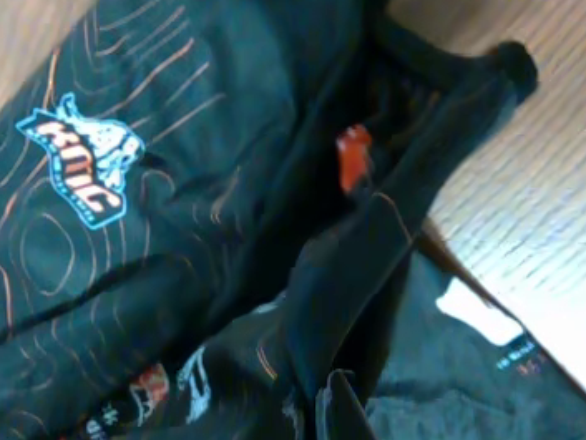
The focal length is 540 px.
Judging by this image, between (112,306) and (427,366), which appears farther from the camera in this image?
(112,306)

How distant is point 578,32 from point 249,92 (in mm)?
124

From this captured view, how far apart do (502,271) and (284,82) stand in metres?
0.115

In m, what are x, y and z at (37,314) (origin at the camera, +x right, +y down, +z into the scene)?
(-0.145, 0.054, 0.308)

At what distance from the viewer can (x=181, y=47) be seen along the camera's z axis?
233mm

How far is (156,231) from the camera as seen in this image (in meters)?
0.263

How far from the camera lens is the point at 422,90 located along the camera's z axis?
0.203 m

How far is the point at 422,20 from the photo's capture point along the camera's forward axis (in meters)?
0.199

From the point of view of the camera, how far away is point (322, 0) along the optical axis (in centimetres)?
20.4

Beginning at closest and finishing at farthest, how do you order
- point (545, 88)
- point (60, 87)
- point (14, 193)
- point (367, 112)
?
1. point (545, 88)
2. point (367, 112)
3. point (60, 87)
4. point (14, 193)

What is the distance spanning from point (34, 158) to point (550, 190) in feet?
0.810

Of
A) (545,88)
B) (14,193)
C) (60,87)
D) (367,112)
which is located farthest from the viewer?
(14,193)

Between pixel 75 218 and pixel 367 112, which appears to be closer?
pixel 367 112

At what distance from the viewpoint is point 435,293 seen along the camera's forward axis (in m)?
0.219

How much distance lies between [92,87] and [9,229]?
10.2cm

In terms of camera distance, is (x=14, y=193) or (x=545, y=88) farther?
(x=14, y=193)

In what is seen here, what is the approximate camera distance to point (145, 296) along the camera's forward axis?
276 millimetres

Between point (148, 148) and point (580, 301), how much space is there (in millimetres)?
195

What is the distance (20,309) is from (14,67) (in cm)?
13.5

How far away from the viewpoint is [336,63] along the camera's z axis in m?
0.208

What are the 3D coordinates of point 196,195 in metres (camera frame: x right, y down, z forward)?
(-0.044, -0.012, 0.250)

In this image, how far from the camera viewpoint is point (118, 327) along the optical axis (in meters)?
0.288

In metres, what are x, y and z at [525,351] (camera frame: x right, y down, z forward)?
(0.094, 0.053, 0.214)
